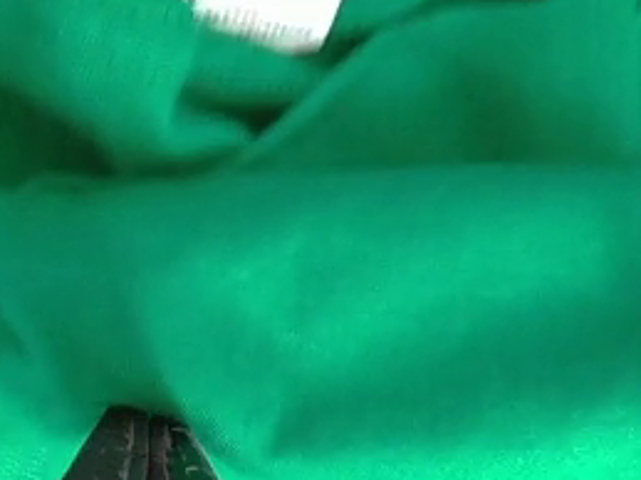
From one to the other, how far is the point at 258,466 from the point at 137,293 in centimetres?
3.1

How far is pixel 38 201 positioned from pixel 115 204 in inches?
0.48

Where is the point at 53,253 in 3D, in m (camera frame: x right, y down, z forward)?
(-0.039, 0.002, 0.138)

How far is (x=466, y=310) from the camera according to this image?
15.7 cm

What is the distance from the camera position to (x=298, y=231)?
5.93 inches

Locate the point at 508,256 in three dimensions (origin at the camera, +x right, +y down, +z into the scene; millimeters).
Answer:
(29, 3, 162)

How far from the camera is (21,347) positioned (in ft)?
0.470

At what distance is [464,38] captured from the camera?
177mm

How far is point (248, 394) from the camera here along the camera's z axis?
0.453ft

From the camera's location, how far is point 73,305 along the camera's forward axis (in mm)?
137

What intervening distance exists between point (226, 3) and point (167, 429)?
72 mm

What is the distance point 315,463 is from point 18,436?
50mm

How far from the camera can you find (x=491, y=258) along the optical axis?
16.1 centimetres

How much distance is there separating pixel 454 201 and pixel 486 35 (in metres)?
0.035

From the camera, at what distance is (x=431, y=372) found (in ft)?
0.495

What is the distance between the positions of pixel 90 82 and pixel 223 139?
0.026 metres

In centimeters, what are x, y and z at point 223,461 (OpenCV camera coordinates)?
(-1.4, 3.2, 13.9)

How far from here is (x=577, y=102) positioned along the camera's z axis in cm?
18.7
